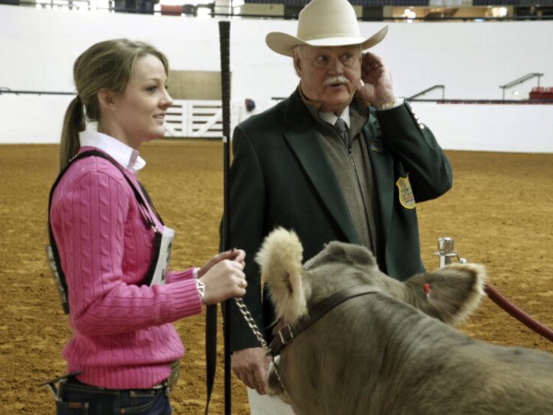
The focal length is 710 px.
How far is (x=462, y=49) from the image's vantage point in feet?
78.6

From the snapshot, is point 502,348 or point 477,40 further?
point 477,40

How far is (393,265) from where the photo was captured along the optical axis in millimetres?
2436

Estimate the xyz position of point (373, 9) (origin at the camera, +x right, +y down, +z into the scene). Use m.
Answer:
(3.74, -7.62, 27.38)

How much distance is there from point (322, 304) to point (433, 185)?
104cm

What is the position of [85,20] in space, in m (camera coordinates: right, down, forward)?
(-6.31, -6.17, 23.42)

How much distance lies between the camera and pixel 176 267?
643 centimetres

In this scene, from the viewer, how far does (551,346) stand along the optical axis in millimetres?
4600

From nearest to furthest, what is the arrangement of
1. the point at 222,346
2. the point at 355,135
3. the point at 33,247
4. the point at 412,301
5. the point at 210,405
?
the point at 412,301 → the point at 355,135 → the point at 210,405 → the point at 222,346 → the point at 33,247

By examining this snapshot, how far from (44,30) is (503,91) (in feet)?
49.4

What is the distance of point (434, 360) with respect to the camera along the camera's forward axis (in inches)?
58.1

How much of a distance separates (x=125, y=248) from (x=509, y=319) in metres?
4.04

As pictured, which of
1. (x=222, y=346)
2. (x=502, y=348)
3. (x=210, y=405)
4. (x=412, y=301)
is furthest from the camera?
(x=222, y=346)

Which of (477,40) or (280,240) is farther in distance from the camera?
(477,40)

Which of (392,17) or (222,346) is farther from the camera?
(392,17)

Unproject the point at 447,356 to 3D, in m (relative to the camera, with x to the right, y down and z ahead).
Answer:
(0.35, 0.30, 1.46)

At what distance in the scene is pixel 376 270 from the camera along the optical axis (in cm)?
182

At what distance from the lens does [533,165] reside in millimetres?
15949

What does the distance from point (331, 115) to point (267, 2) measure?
26.2 metres

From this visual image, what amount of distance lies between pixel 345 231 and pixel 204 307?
10.8ft

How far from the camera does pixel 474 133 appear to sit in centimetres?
2067

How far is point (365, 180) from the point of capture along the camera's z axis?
2.51m

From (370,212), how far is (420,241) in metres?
5.49
